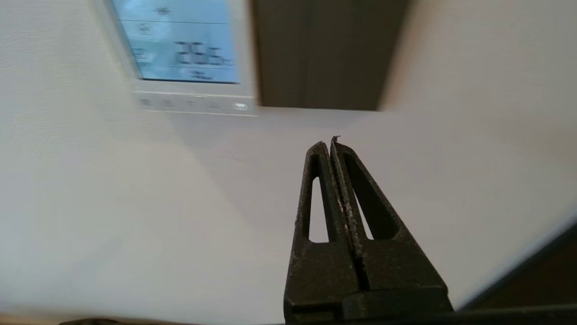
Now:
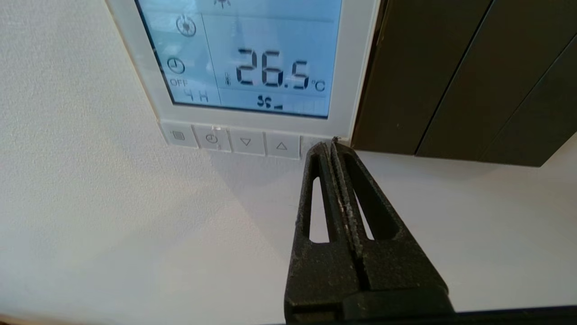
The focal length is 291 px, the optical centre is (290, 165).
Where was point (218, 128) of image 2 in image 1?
[171, 95]
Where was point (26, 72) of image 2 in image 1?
[37, 65]
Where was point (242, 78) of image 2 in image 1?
[182, 60]
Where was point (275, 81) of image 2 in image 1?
[202, 61]
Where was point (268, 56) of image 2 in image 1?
[195, 45]
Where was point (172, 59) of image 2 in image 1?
[140, 49]
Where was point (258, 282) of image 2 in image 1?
[222, 233]
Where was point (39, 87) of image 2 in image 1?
[46, 75]
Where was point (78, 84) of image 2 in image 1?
[74, 71]
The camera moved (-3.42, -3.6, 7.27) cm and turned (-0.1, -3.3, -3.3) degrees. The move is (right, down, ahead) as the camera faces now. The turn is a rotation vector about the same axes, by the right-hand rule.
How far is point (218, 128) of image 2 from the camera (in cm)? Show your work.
Match in image 1: (171, 95)
Lens distortion: small
Corrected for the turn = (171, 95) rotated by (0.1, 3.3, 3.3) degrees = (194, 90)
Shift in y = 90 - 128 = -38 px
Pixels from centre = 90 - 165 = -75 px
Depth = (focal length * move down - pixels from centre * move ahead) / shift = (291 * (-3.6) - (-75) * 7.27) / (-38) = (-1047.6 - (-545.25)) / (-38) = -502.35 / (-38) = 13.2 cm
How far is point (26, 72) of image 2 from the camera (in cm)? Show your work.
Match in image 1: (37, 65)
Lens distortion: small
Corrected for the turn = (37, 65) rotated by (0.1, 3.3, 3.3) degrees = (71, 56)
Shift in x = 71 - 26 = 45 px
Pixels from centre = 71 - 290 = -219 px
Depth = (focal length * move right - pixels from centre * move ahead) / shift = (291 * (-3.42) - (-219) * 7.27) / 45 = (-995.22 - (-1592.13)) / 45 = 596.91 / 45 = 13.3 cm
